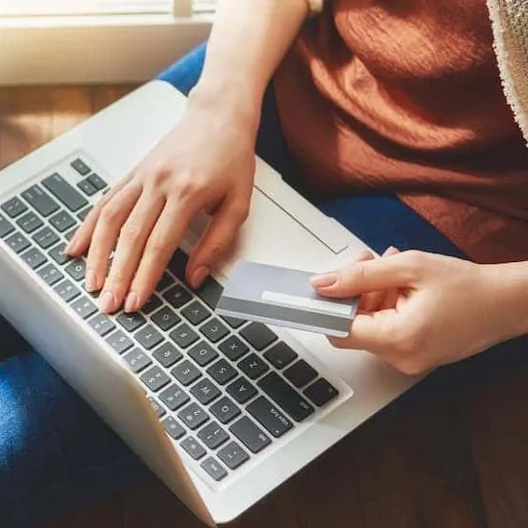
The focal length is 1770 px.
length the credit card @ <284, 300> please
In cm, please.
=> Approximately 8.1cm.
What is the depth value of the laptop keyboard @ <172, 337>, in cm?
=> 112.9cm or so.
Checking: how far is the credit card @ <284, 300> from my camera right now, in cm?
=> 108.2cm from the camera.
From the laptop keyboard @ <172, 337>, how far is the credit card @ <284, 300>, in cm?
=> Best guess: 8.4cm.
